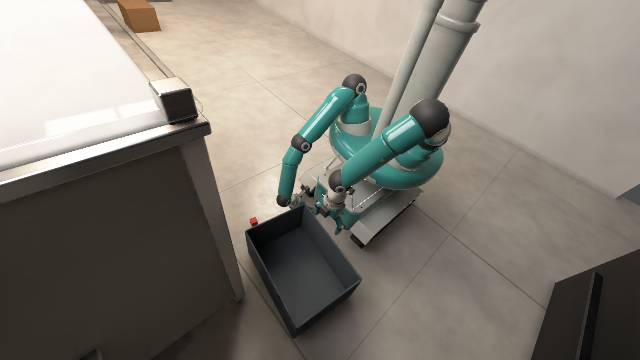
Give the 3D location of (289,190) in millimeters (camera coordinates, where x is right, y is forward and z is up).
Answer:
(-140, 1093, -48)

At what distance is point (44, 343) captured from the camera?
438 mm

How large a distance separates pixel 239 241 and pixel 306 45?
2.750 meters

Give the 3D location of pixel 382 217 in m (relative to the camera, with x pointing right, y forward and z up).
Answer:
(0.312, 1.190, -0.187)

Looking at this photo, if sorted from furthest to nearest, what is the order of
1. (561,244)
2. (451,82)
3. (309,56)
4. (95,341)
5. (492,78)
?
(309,56) > (451,82) > (492,78) > (561,244) > (95,341)

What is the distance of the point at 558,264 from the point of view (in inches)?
52.82

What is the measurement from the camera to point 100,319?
0.499 m

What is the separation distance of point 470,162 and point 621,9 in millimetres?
1185

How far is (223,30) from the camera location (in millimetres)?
2960

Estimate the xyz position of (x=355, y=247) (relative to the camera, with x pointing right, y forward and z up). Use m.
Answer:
(0.183, 1.229, -0.348)

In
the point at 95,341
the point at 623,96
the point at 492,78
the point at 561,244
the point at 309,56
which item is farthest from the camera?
the point at 309,56

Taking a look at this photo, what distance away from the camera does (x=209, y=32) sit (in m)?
2.853

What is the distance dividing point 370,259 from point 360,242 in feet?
0.364

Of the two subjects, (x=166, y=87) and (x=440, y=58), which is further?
(x=440, y=58)

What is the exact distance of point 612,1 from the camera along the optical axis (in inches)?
57.41

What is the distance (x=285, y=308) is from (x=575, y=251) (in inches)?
68.86

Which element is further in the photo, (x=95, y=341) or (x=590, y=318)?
(x=590, y=318)

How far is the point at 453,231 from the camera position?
139.0 centimetres

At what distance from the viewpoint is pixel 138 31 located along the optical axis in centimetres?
254.9

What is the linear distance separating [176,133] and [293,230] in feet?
3.135

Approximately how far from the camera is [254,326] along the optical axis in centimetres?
93.6

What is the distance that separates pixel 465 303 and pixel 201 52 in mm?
3009

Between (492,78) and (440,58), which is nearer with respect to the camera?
(440,58)
